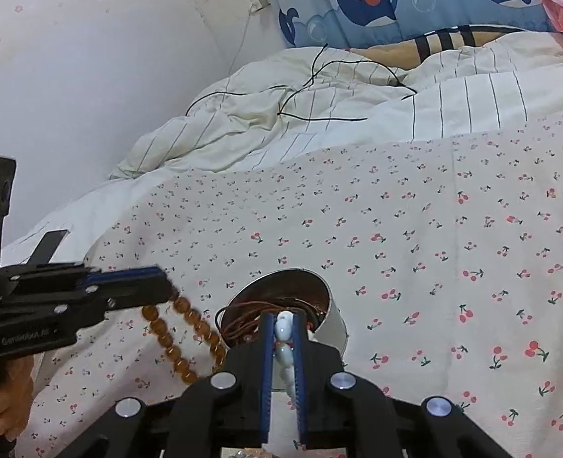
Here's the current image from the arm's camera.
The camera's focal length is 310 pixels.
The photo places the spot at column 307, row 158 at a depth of 57.0 centimetres.
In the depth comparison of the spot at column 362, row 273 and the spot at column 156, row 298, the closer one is the spot at column 156, row 298.
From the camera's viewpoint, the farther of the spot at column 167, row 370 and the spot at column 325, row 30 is the spot at column 325, row 30.
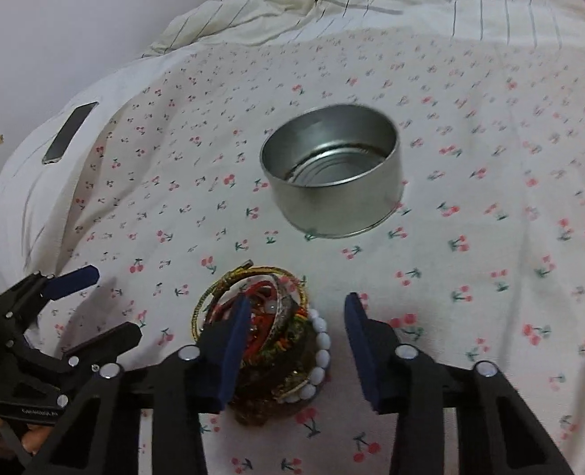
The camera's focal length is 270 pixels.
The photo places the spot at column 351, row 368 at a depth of 13.7 centimetres.
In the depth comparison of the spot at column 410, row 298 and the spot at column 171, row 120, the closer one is the spot at column 410, row 298.
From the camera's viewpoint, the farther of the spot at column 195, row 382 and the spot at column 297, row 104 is the spot at column 297, row 104.
